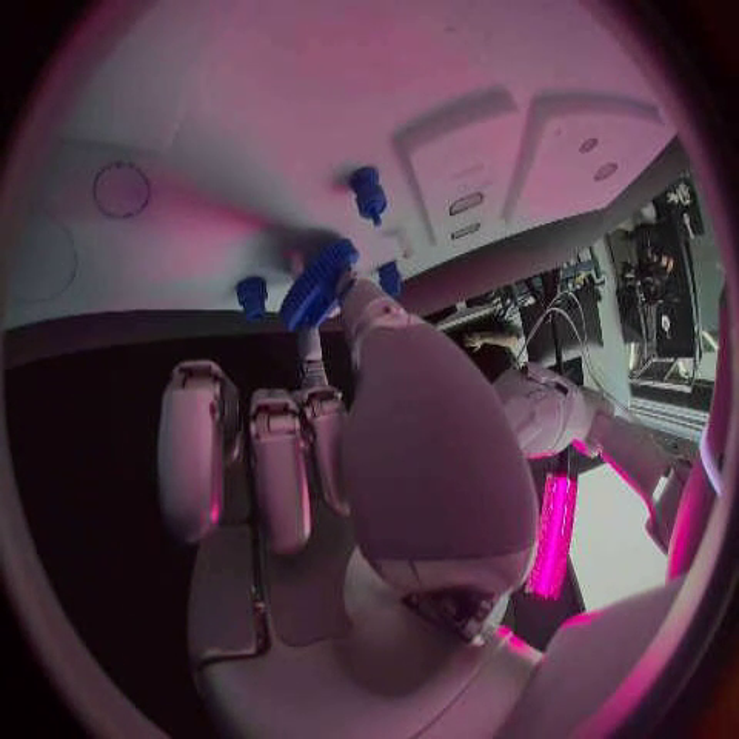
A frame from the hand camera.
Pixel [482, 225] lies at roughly 14.2 cm from the camera.
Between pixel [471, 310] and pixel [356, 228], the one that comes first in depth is pixel [356, 228].
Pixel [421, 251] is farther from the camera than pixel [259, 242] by 8.0 cm.
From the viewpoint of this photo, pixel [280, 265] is 13.1 cm away.
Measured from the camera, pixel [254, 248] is 10.3 cm away.
